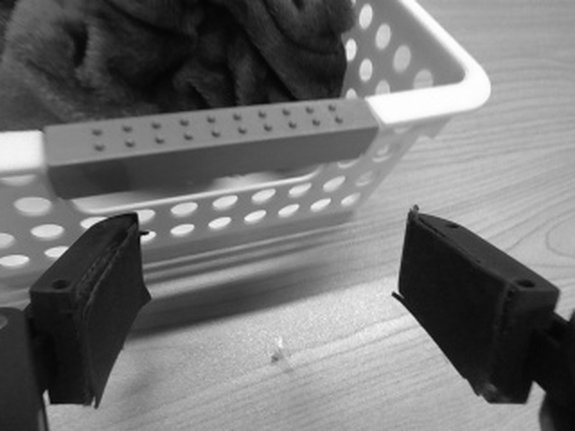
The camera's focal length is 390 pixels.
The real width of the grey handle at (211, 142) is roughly 1.6 cm.
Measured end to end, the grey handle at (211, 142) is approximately 7.9 cm.
